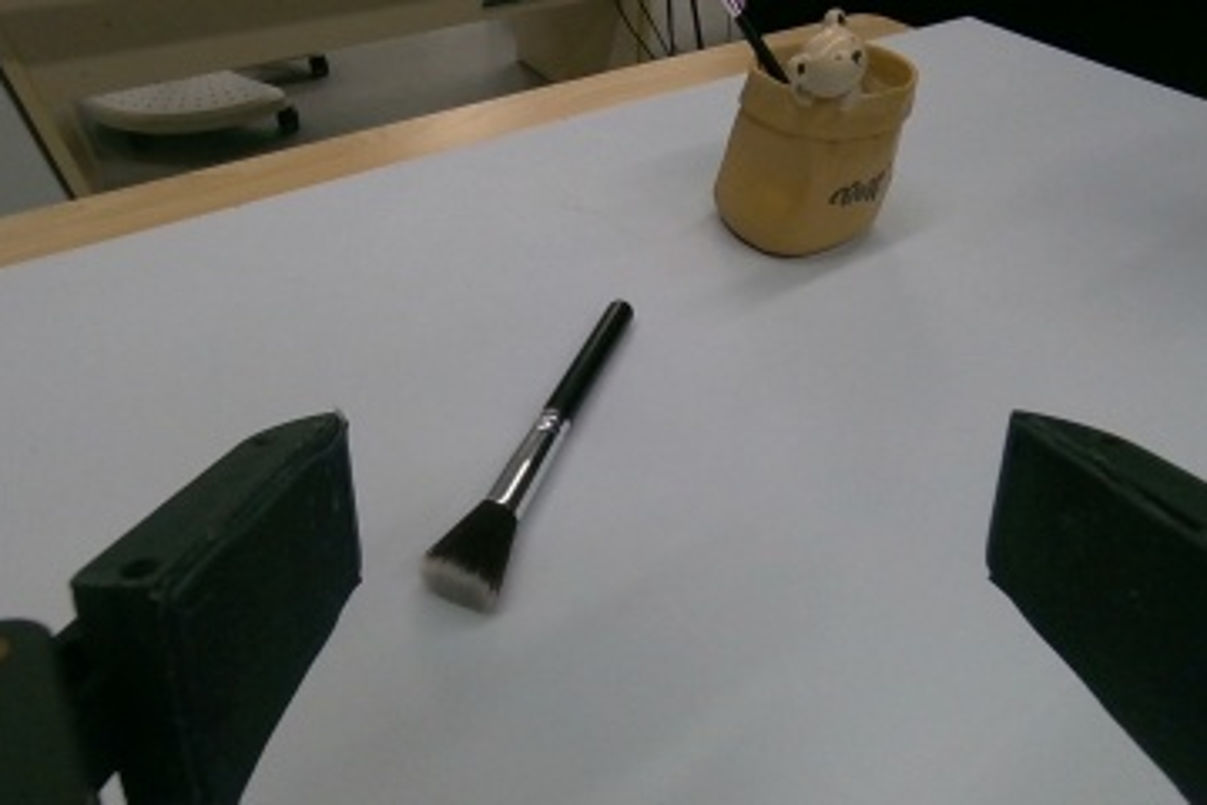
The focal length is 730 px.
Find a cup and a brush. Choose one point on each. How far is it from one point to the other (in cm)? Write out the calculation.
Cup: pixel (813, 149), depth: about 31.6 cm
Brush: pixel (464, 561), depth: about 21.5 cm
Difference across the image: about 20.6 cm
Depth difference = 31.6 - 21.5 = 10.1 cm
Distance = sqrt(difference across the image^2 + depth difference^2) = sqrt(20.6^2 + 10.1^2) = 22.9 cm
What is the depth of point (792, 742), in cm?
19.3
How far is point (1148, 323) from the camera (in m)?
0.322
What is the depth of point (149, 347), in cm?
30.3
